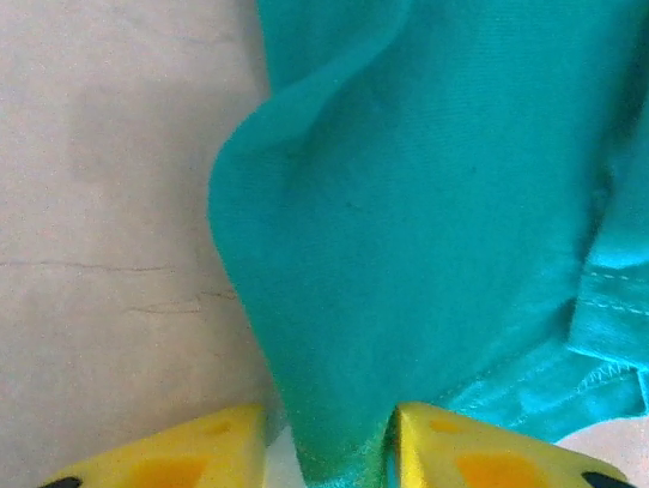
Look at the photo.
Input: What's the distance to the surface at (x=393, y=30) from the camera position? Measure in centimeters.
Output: 7.6 cm
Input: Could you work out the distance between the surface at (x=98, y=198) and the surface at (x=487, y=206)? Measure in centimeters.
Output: 7.1 cm
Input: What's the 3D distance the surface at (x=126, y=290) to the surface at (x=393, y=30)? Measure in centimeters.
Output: 6.2 cm
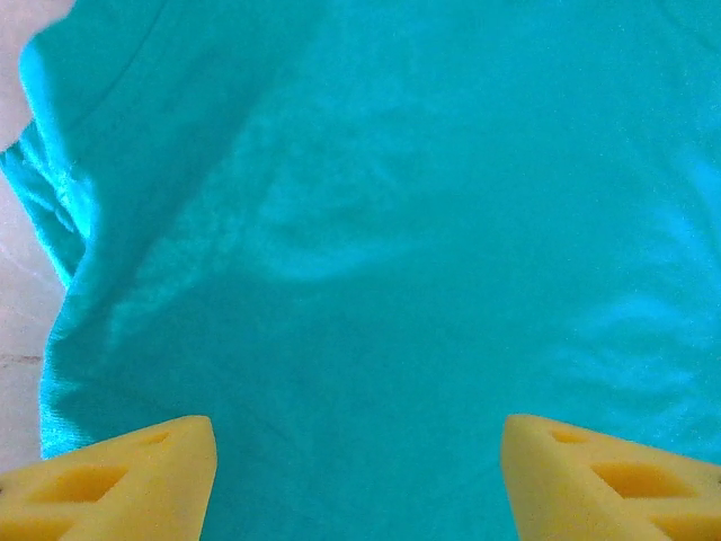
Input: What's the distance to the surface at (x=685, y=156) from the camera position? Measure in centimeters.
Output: 29.2 cm
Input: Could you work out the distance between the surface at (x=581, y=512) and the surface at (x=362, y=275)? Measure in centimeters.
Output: 9.8 cm
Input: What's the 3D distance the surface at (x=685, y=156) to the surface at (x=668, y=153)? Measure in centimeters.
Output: 2.4 cm
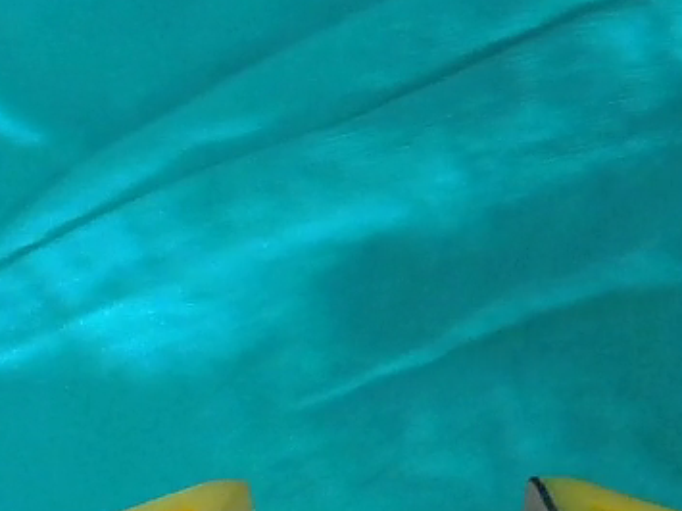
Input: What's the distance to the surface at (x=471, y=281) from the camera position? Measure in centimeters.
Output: 11.6 cm
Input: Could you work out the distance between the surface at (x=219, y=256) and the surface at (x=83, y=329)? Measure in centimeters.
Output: 3.9 cm
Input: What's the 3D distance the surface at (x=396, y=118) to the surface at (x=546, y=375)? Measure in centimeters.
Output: 4.6 cm
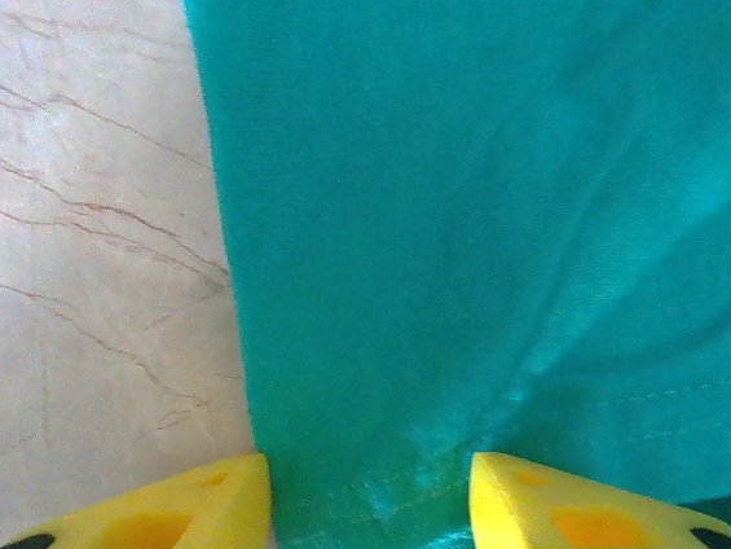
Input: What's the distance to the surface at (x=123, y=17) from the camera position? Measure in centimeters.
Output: 7.2 cm
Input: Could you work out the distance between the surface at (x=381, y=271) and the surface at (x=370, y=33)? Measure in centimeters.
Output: 3.6 cm
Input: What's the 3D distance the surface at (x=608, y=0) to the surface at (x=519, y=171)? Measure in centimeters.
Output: 2.7 cm
